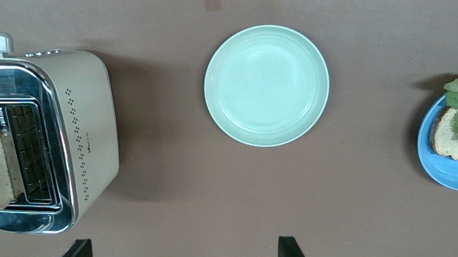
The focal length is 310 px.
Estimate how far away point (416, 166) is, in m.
0.545
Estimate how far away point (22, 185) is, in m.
0.433
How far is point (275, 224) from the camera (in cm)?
61.1
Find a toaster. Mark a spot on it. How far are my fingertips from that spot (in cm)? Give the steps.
Where the fingertips would meet: pixel (187, 244), depth ≈ 16.4 cm
Toaster: pixel (36, 141), depth ≈ 43.0 cm
Forward = object depth − fingertip depth = 43.0 − 16.4 = 26.6 cm
Right of the fingertips ≈ -22.6 cm
Down from the fingertips ≈ -4.2 cm
Straight-line distance = √(forward² + right² + down²) = √(26.6² + (-22.6)² + (-4.2)²) = 35.2 cm
